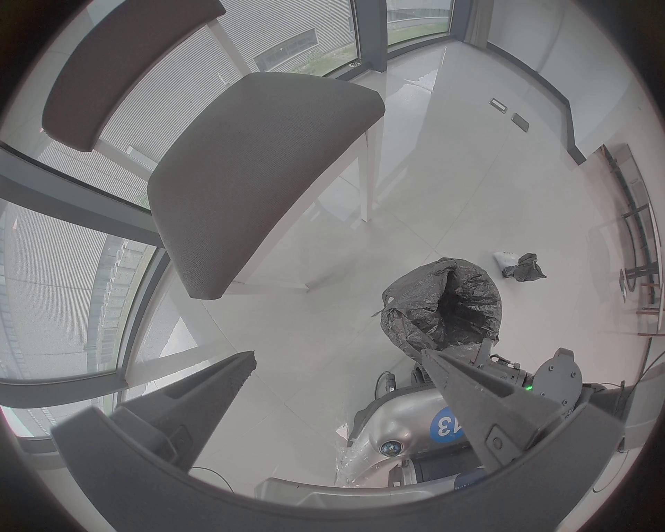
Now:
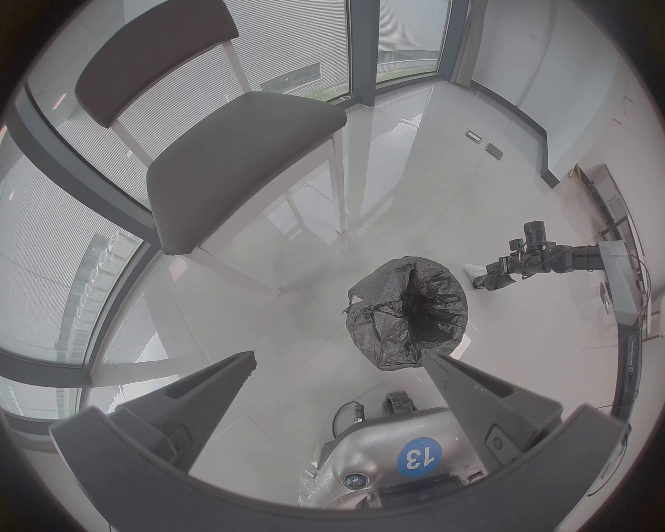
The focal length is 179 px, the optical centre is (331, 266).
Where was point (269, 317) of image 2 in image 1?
[300, 313]
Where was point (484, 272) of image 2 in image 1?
[515, 263]
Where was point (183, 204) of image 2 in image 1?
[201, 241]
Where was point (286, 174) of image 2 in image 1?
[315, 182]
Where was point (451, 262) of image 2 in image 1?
[481, 249]
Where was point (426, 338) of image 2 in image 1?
[458, 336]
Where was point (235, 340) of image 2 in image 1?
[268, 337]
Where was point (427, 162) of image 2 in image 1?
[453, 135]
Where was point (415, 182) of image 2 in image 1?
[442, 159]
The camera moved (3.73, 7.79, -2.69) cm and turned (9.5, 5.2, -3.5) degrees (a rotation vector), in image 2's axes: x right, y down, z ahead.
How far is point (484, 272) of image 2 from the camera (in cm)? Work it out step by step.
Same point in image 1: (515, 263)
Lens distortion: too large to triangulate
Depth: about 50.5 cm
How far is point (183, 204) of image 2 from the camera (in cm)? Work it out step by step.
Same point in image 1: (201, 241)
Lens distortion: too large to triangulate
Depth: about 20.2 cm
